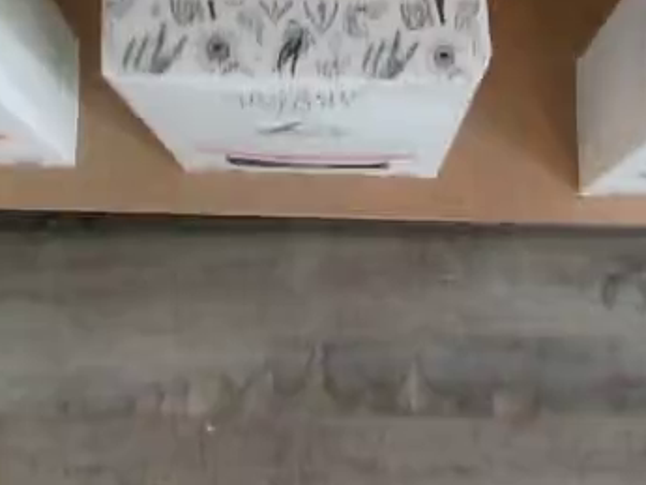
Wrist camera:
Tell me the distance between the camera and point (53,270). (Unit: inches) Answer: 23.6 inches
Tell me the distance between the camera and point (173,68). (Unit: inches) Answer: 13.9 inches
Tell me the distance between the camera and point (611,414). (Unit: inches) Answer: 23.0 inches
Tell me the distance between the camera and point (73,118). (Unit: inches) Answer: 20.9 inches
